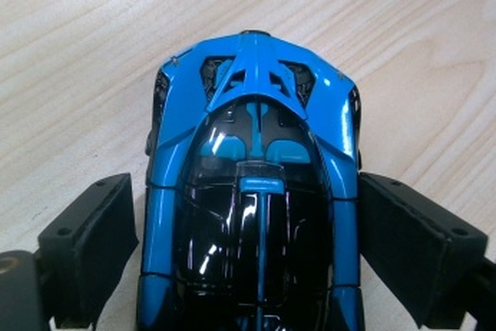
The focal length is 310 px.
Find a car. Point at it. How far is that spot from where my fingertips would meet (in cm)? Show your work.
Where the fingertips would meet: pixel (240, 189), depth ≈ 11.2 cm
Car: pixel (248, 280), depth ≈ 7.3 cm
Ahead = object depth - fingertip depth = 7.3 - 11.2 = -3.9 cm
Right of the fingertips ≈ -0.2 cm
Down from the fingertips ≈ 1.9 cm
Distance = √(ahead² + right² + down²) = √((-3.9)² + (-0.2)² + 1.9²) = 4.3 cm
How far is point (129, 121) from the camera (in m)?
0.12
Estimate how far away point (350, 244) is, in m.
0.08
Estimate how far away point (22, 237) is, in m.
0.11
